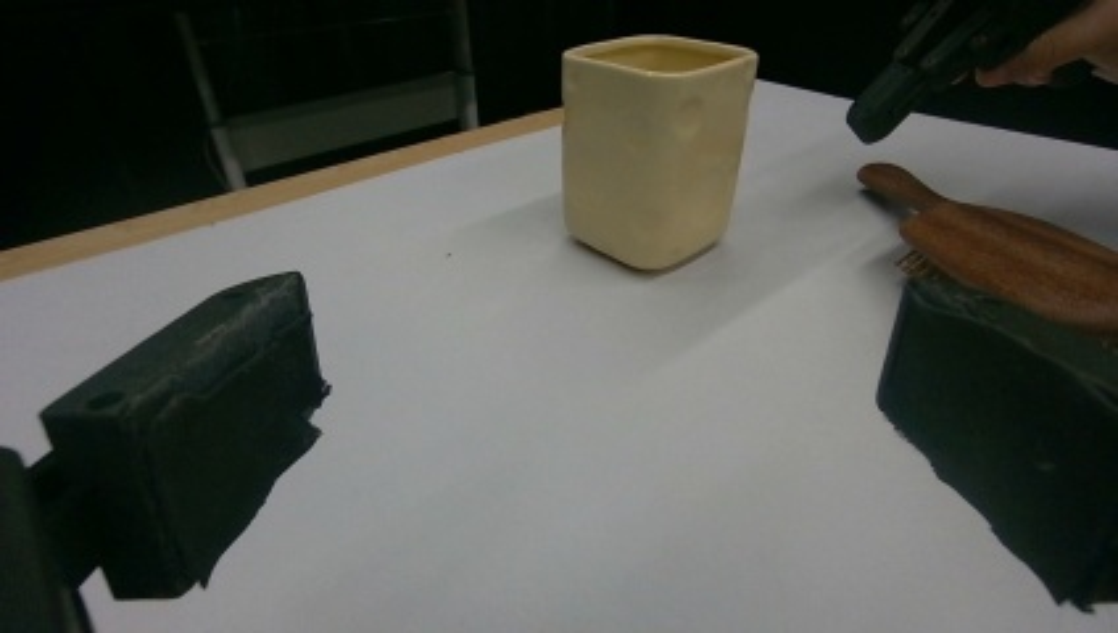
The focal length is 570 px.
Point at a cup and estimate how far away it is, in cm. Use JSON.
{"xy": [657, 88], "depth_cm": 26.0}
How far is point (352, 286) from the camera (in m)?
0.32
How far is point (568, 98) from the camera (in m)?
0.30
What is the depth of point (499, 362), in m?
0.26
